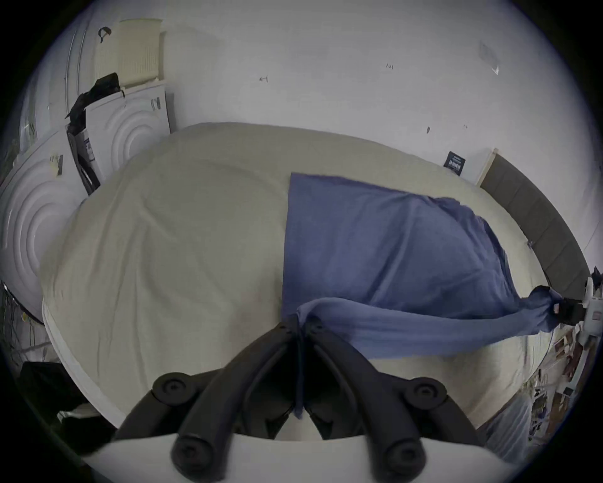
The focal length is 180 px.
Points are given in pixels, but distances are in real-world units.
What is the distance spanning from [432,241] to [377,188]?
183mm

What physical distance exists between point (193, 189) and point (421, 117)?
46.33 inches

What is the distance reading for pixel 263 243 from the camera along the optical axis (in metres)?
0.260

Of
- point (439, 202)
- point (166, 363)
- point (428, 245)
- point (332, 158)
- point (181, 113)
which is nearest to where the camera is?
point (166, 363)

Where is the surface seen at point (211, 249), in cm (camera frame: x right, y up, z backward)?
(-13.4, -1.1, -24.2)

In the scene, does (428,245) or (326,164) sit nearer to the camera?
(428,245)

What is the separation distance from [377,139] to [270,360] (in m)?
1.133

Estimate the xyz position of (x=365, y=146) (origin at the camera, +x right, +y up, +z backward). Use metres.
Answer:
(0.301, 0.457, -0.735)

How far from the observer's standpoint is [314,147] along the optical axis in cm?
58.0

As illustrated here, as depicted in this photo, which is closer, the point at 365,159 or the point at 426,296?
the point at 426,296

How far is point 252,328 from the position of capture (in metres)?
0.182

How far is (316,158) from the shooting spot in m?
0.500

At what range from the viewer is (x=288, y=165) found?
0.439m

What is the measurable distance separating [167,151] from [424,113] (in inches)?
51.43

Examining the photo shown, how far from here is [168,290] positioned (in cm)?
19.1

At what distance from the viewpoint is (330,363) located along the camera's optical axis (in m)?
0.064

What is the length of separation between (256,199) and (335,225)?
0.155 metres

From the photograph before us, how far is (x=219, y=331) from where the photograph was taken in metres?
0.173

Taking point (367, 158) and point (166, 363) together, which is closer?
point (166, 363)

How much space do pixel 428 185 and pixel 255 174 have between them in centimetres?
58.2

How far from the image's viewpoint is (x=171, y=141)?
58.7 cm

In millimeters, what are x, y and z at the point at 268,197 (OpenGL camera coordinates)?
(-63, 86, -332)

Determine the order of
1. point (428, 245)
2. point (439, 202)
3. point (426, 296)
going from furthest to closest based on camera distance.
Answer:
point (439, 202), point (428, 245), point (426, 296)
